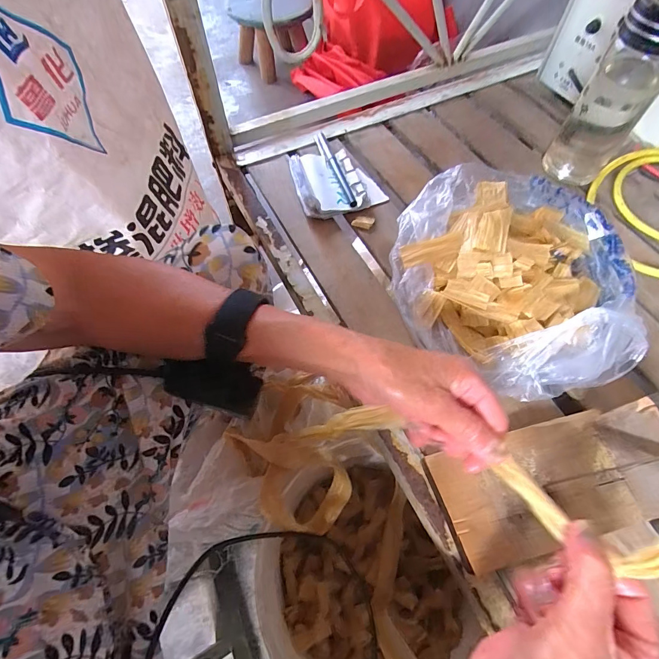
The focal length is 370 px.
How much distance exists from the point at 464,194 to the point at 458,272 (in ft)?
0.453

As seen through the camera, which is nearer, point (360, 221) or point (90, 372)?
point (90, 372)

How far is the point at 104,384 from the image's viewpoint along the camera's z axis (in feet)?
0.972

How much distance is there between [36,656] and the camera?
21.1 cm

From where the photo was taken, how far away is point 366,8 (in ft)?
3.150

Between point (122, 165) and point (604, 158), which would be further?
point (604, 158)

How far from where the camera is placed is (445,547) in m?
0.290

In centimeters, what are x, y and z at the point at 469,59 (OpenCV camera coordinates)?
(21.8, -42.1, 58.4)

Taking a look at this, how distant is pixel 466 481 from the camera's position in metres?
0.291

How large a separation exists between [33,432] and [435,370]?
11.74 inches

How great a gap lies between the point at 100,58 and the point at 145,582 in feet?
1.488

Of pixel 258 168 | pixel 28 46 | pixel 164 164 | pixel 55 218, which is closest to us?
pixel 28 46

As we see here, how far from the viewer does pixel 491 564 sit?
0.872 ft

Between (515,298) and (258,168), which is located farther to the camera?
(258,168)

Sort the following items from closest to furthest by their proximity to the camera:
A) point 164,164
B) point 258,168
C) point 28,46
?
point 28,46, point 164,164, point 258,168

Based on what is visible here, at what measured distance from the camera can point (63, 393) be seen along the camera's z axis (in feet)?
0.948

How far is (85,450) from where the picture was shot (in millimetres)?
294

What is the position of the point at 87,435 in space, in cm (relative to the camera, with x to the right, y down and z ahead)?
(-19.0, 8.3, 29.3)

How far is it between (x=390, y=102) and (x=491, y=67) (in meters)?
0.194

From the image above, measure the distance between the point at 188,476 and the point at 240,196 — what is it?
392mm

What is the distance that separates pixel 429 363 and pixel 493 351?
0.372ft

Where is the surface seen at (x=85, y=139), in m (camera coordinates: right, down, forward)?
(-0.208, -0.162, 0.320)

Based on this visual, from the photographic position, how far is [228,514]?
17.75 inches
